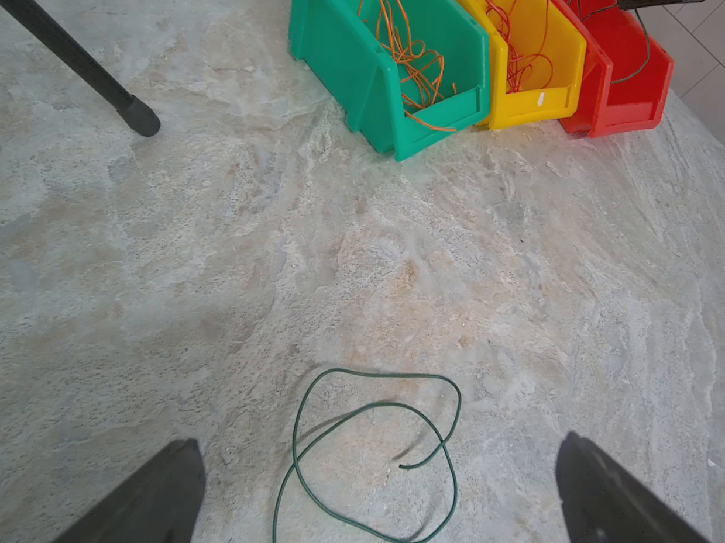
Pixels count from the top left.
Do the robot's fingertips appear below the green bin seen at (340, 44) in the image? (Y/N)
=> Y
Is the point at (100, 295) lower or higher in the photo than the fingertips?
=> higher
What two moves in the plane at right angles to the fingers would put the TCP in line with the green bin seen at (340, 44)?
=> left: 3.4 cm / up: 7.1 cm
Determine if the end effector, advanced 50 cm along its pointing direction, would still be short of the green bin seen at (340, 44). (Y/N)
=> N
